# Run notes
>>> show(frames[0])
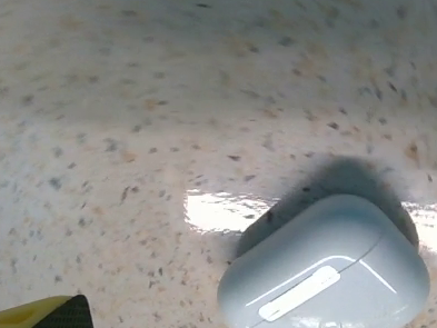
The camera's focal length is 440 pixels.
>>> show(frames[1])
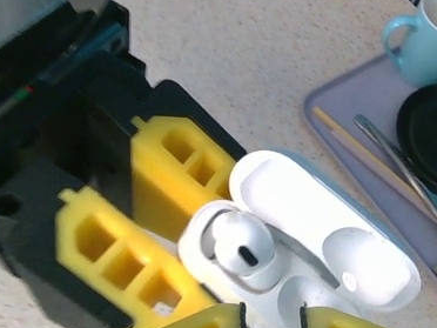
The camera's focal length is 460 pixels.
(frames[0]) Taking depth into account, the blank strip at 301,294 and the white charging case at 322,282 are 7 millimetres apart.
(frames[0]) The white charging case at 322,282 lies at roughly 115 millimetres from the camera.
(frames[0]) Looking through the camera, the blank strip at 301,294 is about 118 millimetres away.
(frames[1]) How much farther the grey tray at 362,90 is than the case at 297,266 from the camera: 417 millimetres.
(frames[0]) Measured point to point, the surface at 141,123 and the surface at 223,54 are 34 millimetres apart.
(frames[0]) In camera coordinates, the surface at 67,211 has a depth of 156 millimetres.
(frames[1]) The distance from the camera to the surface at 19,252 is 118 millimetres.
